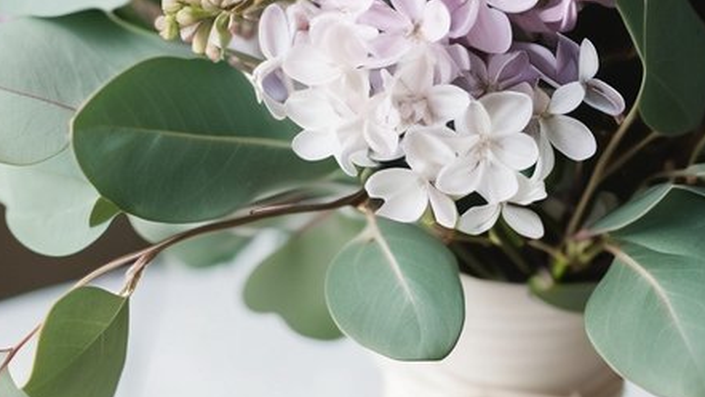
Can you measure the eucalyptus leaf at x=187, y=141 to the pointed green leaf at x=665, y=31?
12.7 centimetres
Let me know the depth of the eucalyptus leaf at x=187, y=141.
68.5 centimetres
Wider than 8.4 centimetres? I mean the eucalyptus leaf at x=187, y=141.
nope
Where along the depth axis is the pointed green leaf at x=665, y=31, counting from the camera?
66.6 centimetres
From the image, estimate how long the eucalyptus leaf at x=187, y=141 really is.
6.7 centimetres
